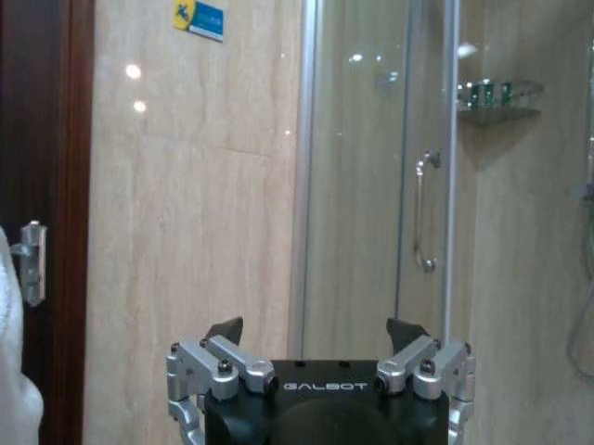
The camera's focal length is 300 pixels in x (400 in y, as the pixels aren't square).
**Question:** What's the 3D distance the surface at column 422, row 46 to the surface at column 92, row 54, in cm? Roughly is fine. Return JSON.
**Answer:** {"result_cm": 68}

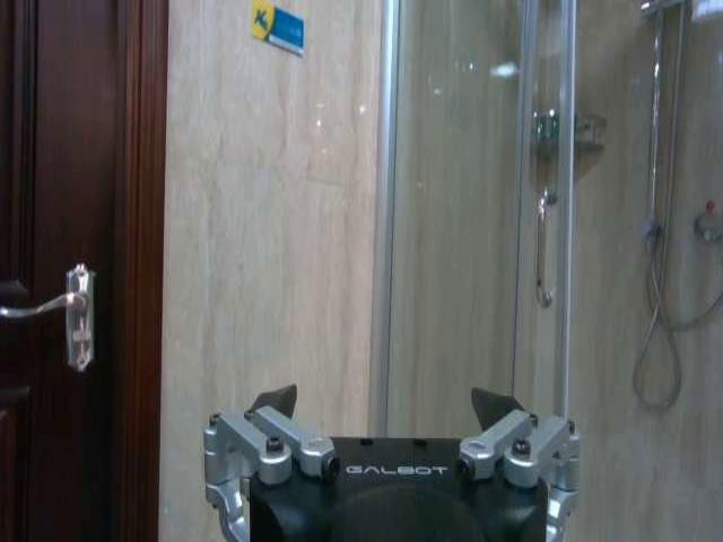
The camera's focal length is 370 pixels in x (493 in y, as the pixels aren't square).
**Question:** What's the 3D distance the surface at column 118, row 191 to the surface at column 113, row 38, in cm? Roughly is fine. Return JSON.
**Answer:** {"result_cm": 23}

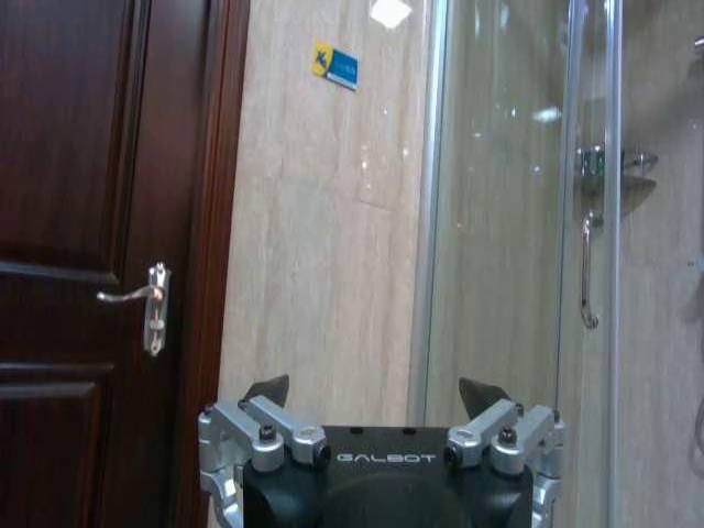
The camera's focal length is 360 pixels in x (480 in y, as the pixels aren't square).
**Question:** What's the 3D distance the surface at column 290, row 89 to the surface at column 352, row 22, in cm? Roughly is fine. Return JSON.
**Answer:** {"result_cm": 23}

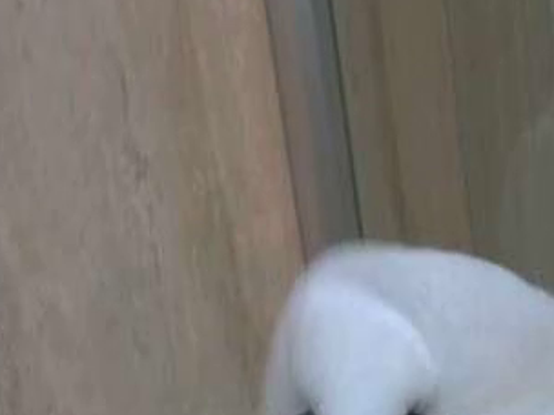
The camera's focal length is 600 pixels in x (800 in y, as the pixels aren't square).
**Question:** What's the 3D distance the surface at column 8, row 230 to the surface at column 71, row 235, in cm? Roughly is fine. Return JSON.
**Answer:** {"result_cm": 3}

